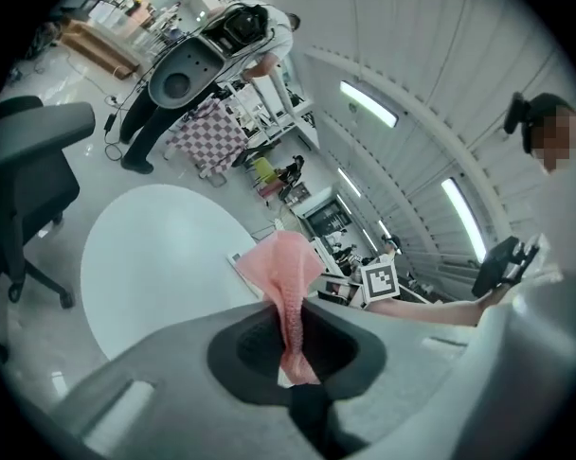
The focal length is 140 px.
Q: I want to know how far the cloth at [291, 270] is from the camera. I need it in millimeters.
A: 94 millimeters
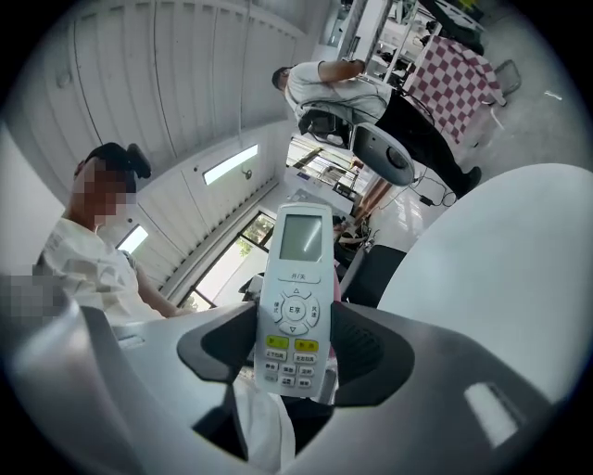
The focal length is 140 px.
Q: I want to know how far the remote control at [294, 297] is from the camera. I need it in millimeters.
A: 89 millimeters
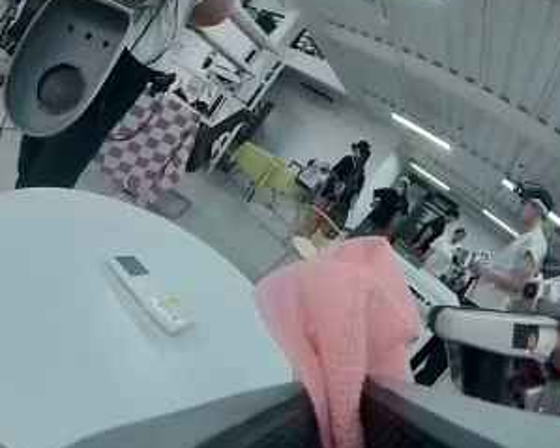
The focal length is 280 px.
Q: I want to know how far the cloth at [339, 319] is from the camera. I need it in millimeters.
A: 91 millimeters
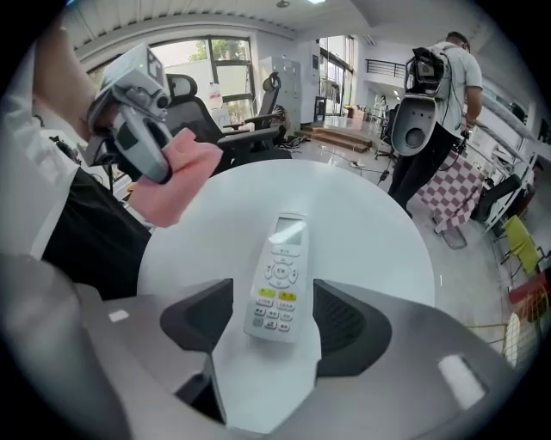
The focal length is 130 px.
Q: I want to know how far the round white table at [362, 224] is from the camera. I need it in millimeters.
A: 193 millimeters
